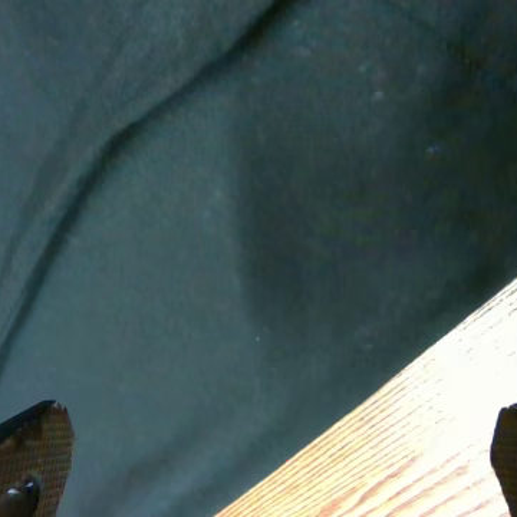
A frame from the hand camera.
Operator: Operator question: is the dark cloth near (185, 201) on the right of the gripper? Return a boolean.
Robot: False
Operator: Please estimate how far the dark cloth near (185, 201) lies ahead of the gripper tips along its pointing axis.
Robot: Roughly 9.2 centimetres
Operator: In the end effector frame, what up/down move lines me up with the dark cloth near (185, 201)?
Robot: Up by 1.8 centimetres
